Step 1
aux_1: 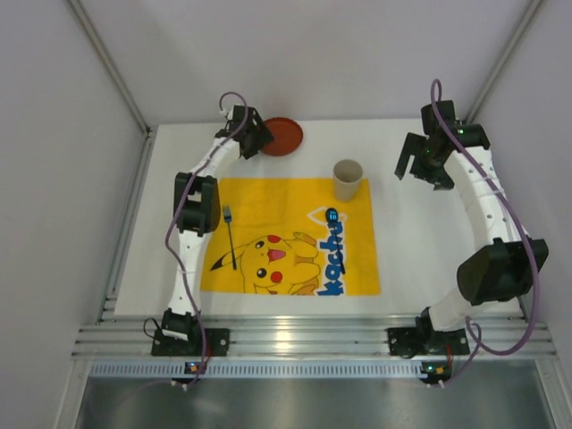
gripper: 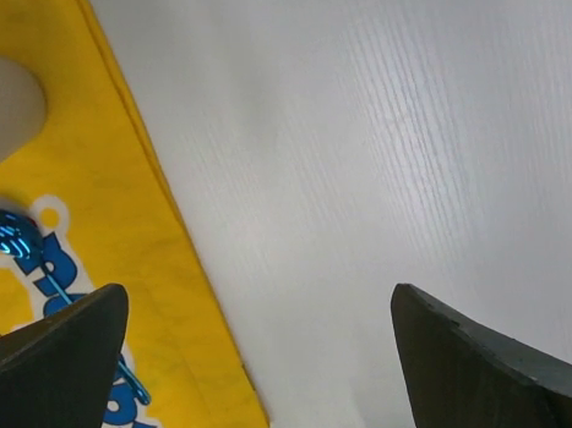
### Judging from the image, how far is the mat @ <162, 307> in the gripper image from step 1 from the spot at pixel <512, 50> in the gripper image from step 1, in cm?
The distance is about 30.9 cm.

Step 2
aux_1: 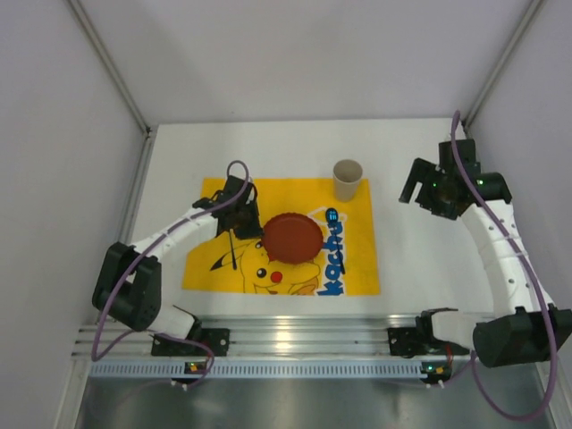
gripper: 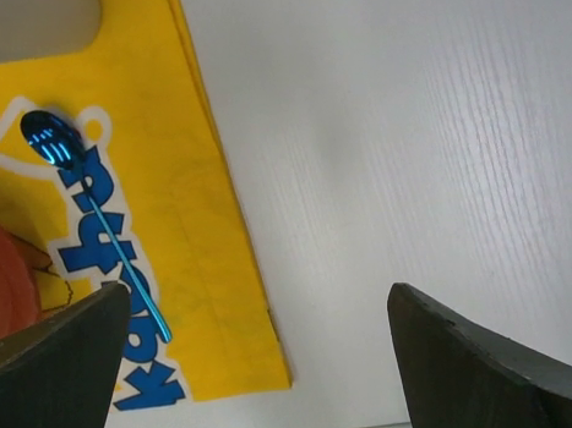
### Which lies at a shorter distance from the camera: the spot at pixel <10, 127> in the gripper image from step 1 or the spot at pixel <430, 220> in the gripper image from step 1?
The closer one is the spot at pixel <10, 127> in the gripper image from step 1.

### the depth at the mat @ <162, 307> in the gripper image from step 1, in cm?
It's about 37.5 cm away.

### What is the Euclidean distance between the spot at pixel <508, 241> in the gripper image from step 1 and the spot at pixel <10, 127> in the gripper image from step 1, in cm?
Around 34.4 cm.

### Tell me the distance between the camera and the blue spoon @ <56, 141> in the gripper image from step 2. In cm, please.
Roughly 34.7 cm.

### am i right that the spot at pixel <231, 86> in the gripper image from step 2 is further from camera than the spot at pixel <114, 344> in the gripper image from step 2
Yep

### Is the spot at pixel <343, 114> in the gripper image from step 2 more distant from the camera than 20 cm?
Yep

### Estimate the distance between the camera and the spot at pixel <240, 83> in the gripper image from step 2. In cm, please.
Close to 33.3 cm.

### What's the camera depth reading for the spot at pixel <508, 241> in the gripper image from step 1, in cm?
36.1 cm or so.

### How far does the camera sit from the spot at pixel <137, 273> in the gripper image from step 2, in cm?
It's roughly 38.5 cm from the lens.

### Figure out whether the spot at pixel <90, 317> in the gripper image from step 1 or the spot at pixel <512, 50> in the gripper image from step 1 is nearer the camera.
Going with the spot at pixel <90, 317> in the gripper image from step 1.

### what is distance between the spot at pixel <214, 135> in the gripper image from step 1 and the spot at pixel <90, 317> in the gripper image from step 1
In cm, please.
I'd say 23.2 cm.

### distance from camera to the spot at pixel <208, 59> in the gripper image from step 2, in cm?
It's about 33.2 cm away.

